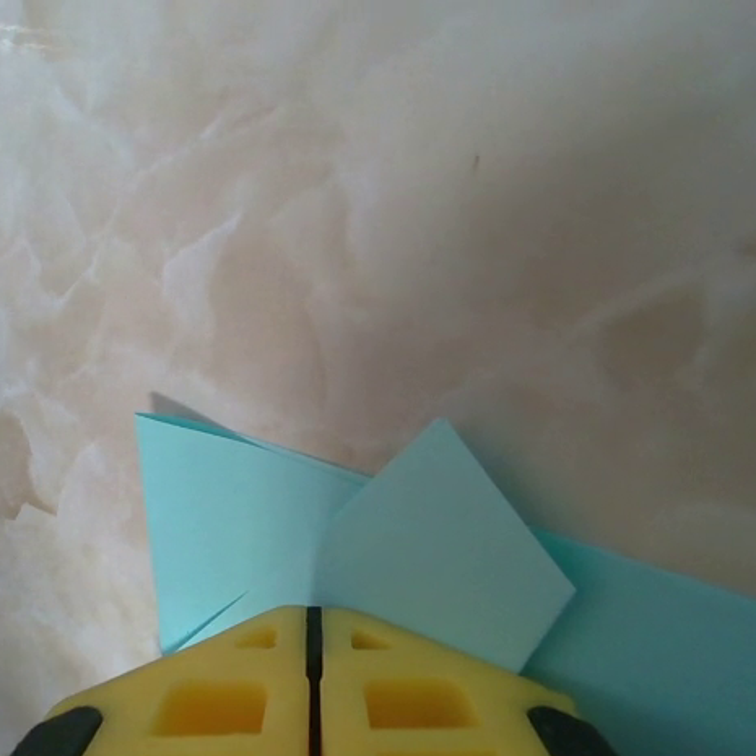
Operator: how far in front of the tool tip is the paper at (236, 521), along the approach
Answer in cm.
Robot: 1.4 cm
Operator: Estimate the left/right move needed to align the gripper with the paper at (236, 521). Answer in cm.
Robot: left by 1.3 cm
